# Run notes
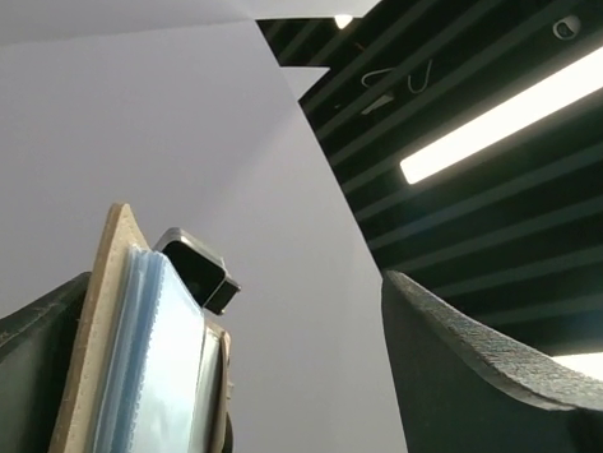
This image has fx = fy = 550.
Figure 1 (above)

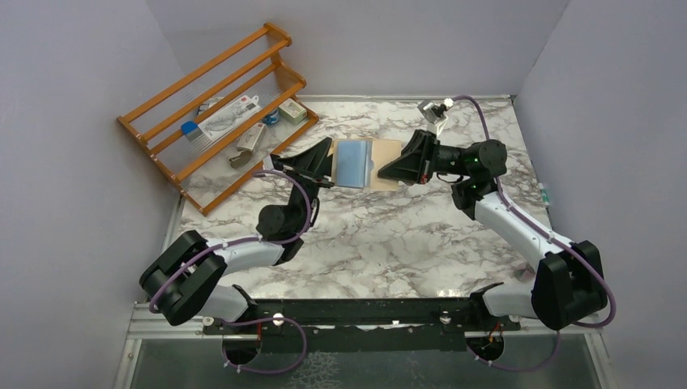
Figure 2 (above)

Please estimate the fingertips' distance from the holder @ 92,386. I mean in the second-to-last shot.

1.8 inches.

